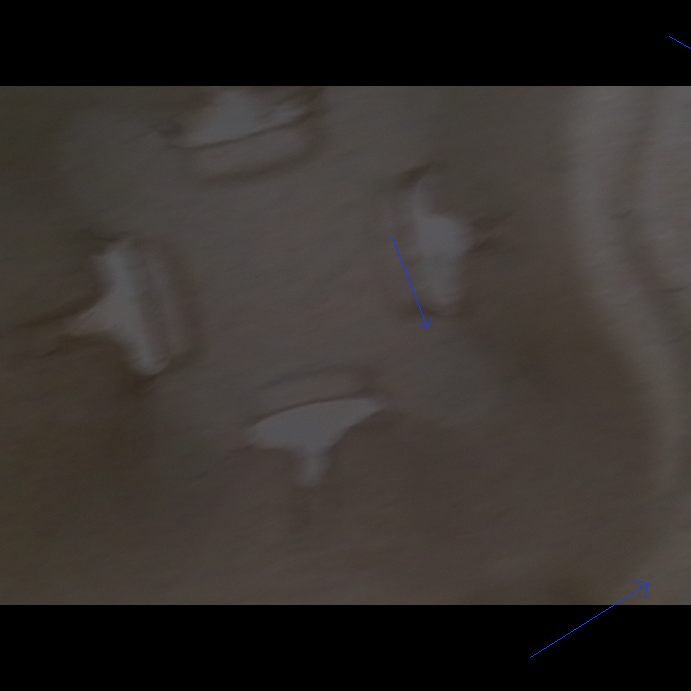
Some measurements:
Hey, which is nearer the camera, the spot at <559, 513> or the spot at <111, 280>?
the spot at <559, 513>
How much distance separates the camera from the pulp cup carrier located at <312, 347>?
around 4.7 in
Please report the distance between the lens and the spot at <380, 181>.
around 4.7 in
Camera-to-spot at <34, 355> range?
around 4.0 in
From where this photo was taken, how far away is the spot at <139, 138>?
around 4.6 in
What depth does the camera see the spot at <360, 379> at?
around 4.7 in
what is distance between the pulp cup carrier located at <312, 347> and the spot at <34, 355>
around 1.6 in
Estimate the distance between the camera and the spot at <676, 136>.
around 3.2 in
